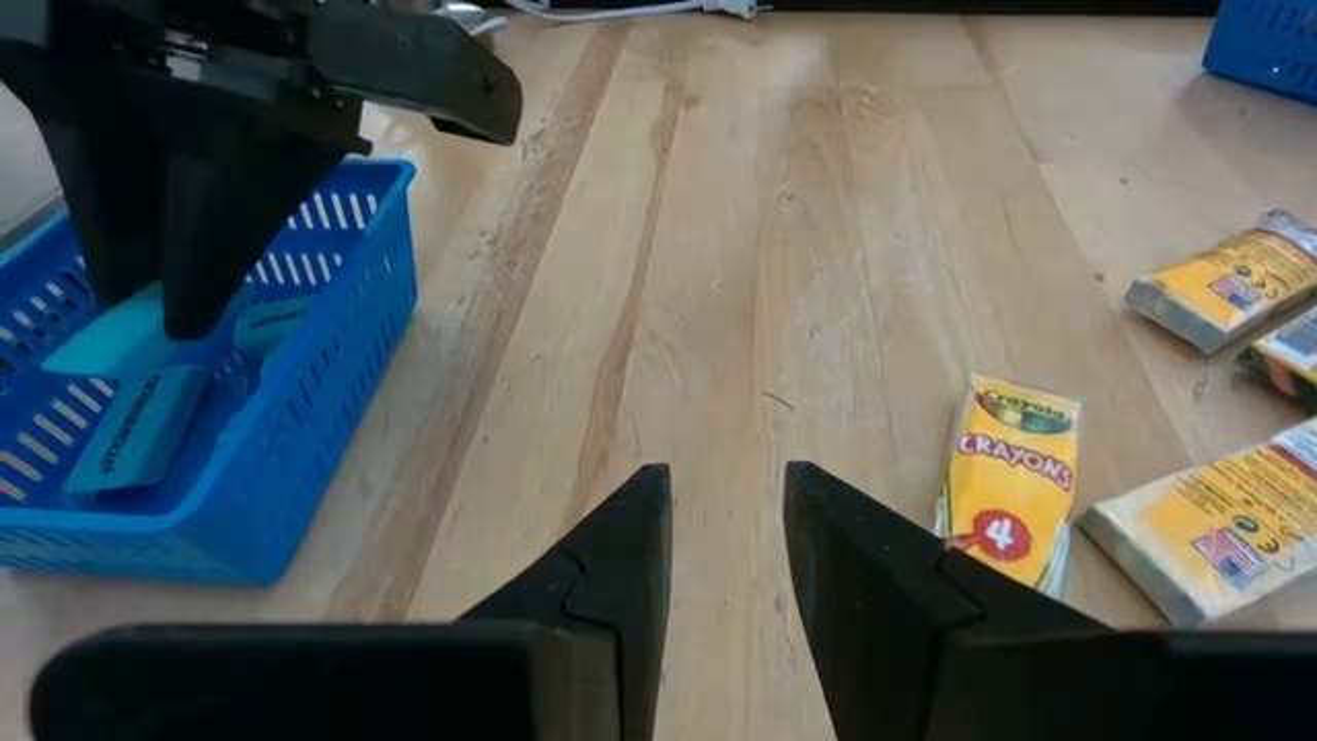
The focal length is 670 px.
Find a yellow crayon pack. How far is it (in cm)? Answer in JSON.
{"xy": [1009, 478], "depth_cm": 19.7}
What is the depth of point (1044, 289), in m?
0.28
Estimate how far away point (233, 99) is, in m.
0.15
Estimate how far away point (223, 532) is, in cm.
15.9
